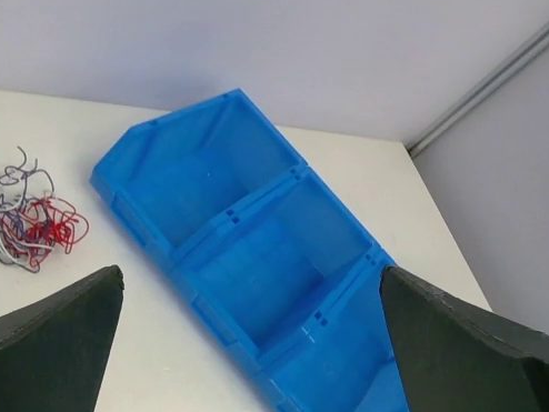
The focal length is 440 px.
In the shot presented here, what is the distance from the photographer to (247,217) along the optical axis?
508mm

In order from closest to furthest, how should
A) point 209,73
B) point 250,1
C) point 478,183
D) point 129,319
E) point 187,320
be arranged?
point 129,319
point 187,320
point 250,1
point 209,73
point 478,183

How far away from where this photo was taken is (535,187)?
85.6 centimetres

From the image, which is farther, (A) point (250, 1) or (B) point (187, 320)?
(A) point (250, 1)

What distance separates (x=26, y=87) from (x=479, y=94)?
83.5 centimetres

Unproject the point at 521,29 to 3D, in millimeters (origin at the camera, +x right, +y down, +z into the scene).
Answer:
(443, -316, 809)

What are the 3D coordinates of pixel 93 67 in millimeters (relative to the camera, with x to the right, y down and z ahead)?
(-240, -184, 573)

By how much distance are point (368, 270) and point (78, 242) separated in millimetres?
360

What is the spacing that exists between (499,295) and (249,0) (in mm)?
748

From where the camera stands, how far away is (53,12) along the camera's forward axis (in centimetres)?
49.2

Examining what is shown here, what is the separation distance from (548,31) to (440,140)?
28.1cm

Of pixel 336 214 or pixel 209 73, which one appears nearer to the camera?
pixel 336 214

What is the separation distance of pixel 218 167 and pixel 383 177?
1.293 feet

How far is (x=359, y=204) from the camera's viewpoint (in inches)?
32.33

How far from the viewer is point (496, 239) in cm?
91.3

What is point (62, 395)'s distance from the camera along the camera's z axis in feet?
0.327

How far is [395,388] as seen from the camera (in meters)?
0.548

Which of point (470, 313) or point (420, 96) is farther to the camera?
point (420, 96)

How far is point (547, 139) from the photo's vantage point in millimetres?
840

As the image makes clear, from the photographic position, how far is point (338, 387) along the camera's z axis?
0.575 metres

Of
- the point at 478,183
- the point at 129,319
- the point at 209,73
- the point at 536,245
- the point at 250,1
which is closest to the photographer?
the point at 129,319

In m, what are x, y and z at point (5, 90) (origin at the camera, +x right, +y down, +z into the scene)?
(-0.351, -0.151, 0.555)

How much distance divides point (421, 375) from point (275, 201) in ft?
1.534
